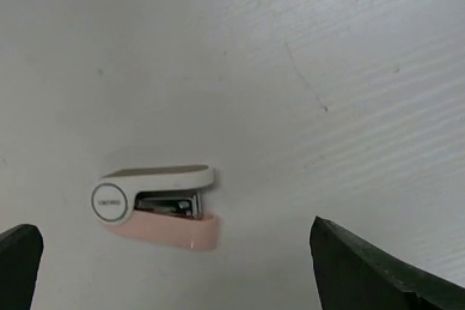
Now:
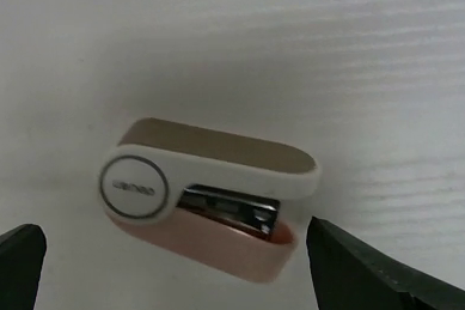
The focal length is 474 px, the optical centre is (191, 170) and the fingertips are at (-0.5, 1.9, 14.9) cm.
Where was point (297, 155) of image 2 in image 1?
[200, 166]
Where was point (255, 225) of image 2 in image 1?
[182, 212]
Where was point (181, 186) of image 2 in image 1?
[132, 195]
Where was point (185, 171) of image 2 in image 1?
[133, 186]
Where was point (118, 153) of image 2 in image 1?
[98, 184]
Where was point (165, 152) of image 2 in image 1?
[122, 178]
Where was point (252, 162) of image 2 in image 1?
[169, 171]
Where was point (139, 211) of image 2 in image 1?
[114, 216]
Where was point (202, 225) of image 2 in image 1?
[152, 218]
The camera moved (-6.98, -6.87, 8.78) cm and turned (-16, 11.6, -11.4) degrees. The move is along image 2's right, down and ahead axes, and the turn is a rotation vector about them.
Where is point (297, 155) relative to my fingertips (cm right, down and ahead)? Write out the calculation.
Same point in image 1: (200, 166)
Lens distortion: small
With the camera's turn undone = (200, 166) rotated by (16, -11.6, 11.4) degrees = (116, 21)
Parallax in x = 116 − 297 = -181 px
Pixels from centre = 116 − 191 = -75 px
Depth = (focal length × move right − pixels from centre × move ahead) / parallax = (474 × (-6.98) − (-75) × 8.78) / (-181) = (-3308.52 − (-658.5)) / (-181) = -2650.02 / (-181) = 14.6 cm
Right of the camera = (x − centre x) × depth / focal length = (297 − 191) × 14.6 / 474 = 3.3 cm
Down from the camera = (y − centre y) × depth / focal length = (155 − 170) × 14.6 / 474 = -0.5 cm
From the fingertips = (right, down, depth) − fingertips = (3.3, -0.5, 14.6) − (-0.5, 1.9, 14.9) = (3.8, -2.4, -0.3) cm
Between the fingers? no
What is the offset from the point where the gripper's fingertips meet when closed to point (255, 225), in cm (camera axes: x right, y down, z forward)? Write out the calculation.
Same point in image 1: (182, 212)
Lens distortion: small
With the camera's turn undone = (182, 212) rotated by (16, -11.6, 11.4) degrees = (88, 66)
Parallax in x = 88 − 255 = -167 px
Pixels from centre = 88 − 191 = -103 px
Depth = (focal length × move right − pixels from centre × move ahead) / parallax = (474 × (-6.98) − (-103) × 8.78) / (-167) = (-3308.52 − (-904.34)) / (-167) = -2404.18 / (-167) = 14.4 cm
Right of the camera = (x − centre x) × depth / focal length = (255 − 191) × 14.4 / 474 = 1.9 cm
Down from the camera = (y − centre y) × depth / focal length = (225 − 170) × 14.4 / 474 = 1.7 cm
From the fingertips = (right, down, depth) − fingertips = (1.9, 1.7, 14.4) − (-0.5, 1.9, 14.9) = (2.4, -0.2, -0.5) cm
Between the fingers? maybe
